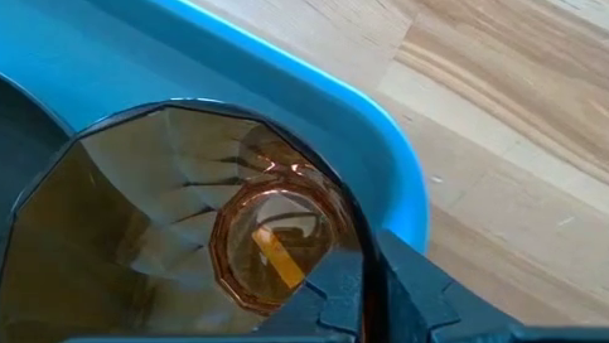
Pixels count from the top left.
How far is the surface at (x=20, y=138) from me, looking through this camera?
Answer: 22.1 centimeters
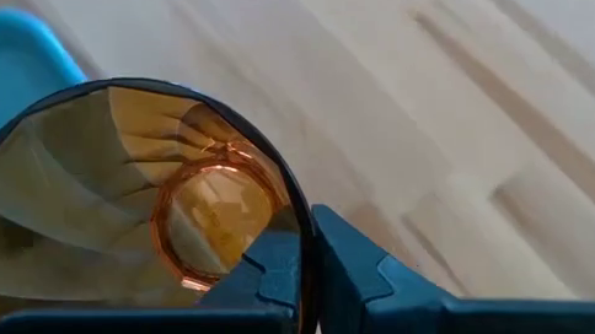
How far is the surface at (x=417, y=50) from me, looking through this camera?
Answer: 26.0 centimeters
